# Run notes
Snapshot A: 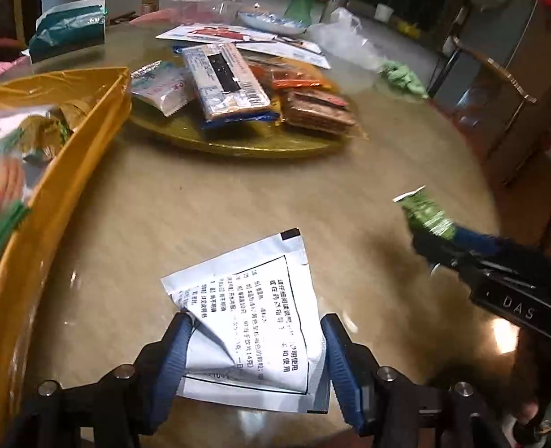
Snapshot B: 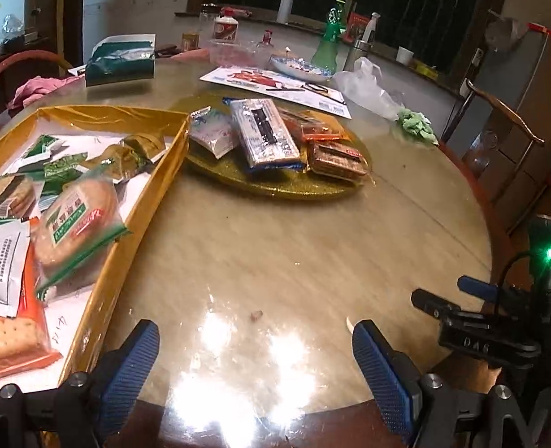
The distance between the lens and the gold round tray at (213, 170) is 30 cm.
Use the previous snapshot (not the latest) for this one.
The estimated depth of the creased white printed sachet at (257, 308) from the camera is 11 cm.
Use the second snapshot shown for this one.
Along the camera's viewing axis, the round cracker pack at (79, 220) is 14 cm out.
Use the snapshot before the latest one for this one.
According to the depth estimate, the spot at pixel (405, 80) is 52 cm from the camera.
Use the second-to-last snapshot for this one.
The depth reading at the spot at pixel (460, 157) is 42 cm.
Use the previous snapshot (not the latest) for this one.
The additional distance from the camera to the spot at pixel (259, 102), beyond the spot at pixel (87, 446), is 13 cm.
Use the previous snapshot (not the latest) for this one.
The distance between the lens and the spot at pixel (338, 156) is 29 cm.
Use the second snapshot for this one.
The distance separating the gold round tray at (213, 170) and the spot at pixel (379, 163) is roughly 30 cm.
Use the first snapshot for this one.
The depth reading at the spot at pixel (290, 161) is 26 cm.
